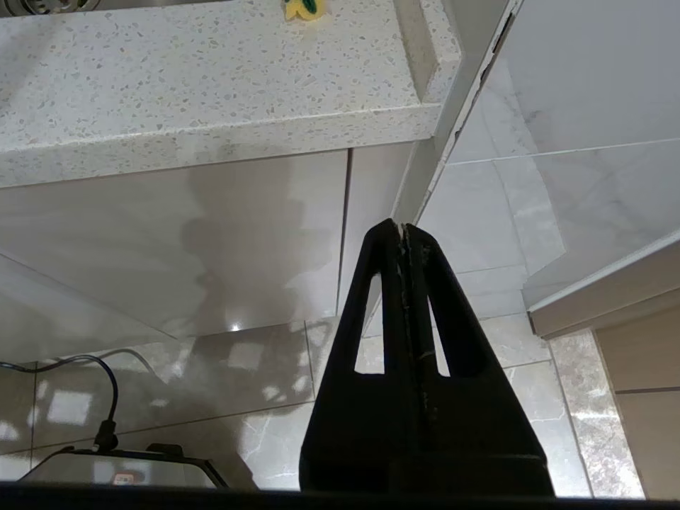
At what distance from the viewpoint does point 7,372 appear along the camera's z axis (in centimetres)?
95.9

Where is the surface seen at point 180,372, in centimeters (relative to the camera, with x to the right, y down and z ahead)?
(-32.8, 24.5, 95.8)

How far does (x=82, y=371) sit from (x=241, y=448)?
0.367 metres

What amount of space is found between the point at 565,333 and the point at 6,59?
93.4cm

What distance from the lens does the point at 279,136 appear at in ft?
0.926

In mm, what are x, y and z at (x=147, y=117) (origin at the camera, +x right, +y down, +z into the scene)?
(-112, -80, 271)

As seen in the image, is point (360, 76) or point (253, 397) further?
point (253, 397)

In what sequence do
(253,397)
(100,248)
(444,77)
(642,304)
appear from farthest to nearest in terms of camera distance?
1. (253,397)
2. (642,304)
3. (100,248)
4. (444,77)

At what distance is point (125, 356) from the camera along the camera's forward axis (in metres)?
0.967

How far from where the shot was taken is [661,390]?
802 mm

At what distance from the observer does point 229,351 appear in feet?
3.194

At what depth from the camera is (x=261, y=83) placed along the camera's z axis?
27.9 centimetres

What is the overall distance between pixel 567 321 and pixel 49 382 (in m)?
1.050

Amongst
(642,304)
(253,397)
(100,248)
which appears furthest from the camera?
(253,397)

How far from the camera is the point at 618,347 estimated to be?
882mm

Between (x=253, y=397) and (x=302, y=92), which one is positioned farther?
(x=253, y=397)

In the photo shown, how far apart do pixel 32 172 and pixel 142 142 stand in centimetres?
7.5

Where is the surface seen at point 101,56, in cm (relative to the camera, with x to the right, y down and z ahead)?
(-14.5, -12.2, 28.4)

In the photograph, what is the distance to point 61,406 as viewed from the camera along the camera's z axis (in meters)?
0.941

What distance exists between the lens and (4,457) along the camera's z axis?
0.918m

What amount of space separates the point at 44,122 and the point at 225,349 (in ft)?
2.492

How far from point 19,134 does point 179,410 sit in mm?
788

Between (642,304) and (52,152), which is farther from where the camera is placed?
(642,304)
